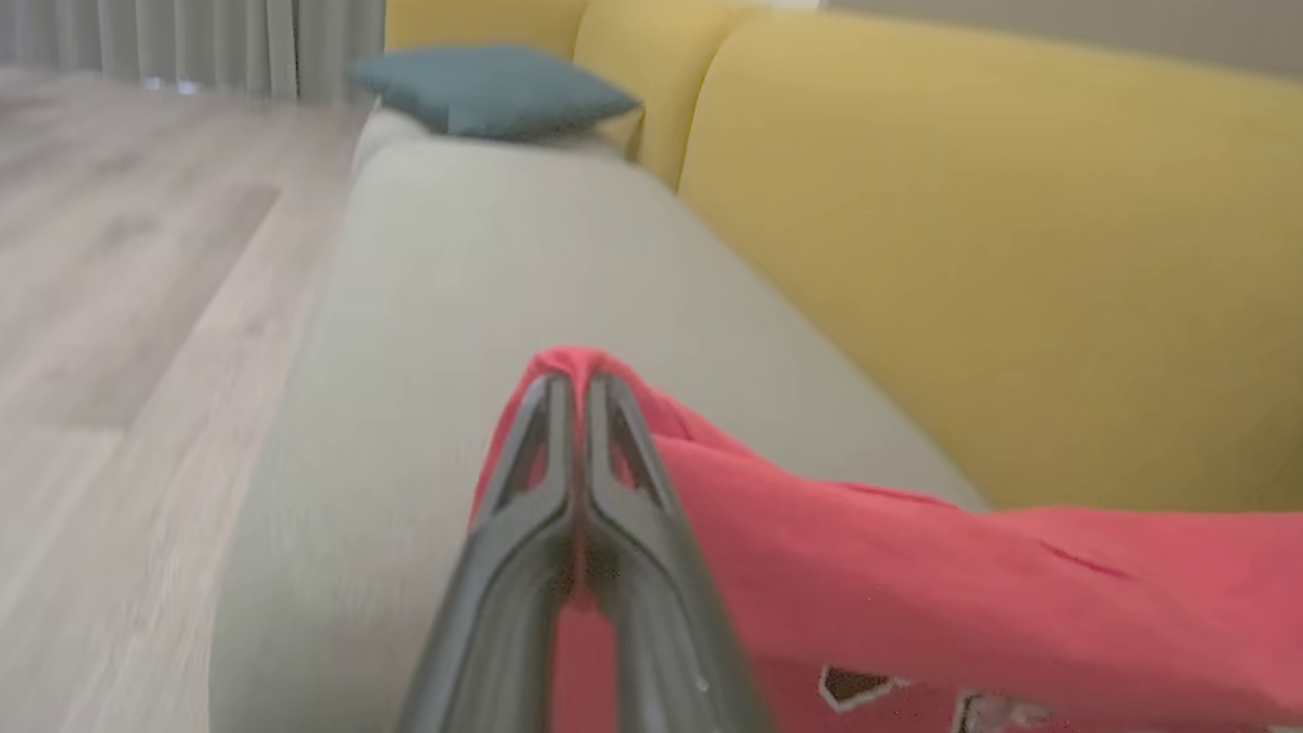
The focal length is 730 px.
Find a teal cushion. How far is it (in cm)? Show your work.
Position in the image: (491, 89)
Edge pixels: (351, 79), (639, 105)
Size in pixels = sqrt((639 - 351)^2 + (105 - 79)^2) = 289 px
Physical size: about 62.2 cm
Depth = focal length * physical size / size in pixels = 730 * 62.2 / 289 = 157.1 cm
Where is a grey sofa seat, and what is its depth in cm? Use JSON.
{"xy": [485, 258], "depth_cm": 79.7}
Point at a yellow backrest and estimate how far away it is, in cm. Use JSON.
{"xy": [1083, 258], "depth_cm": 55.9}
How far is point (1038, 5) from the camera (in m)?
1.024
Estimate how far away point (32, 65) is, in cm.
304.5
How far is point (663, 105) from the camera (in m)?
1.533
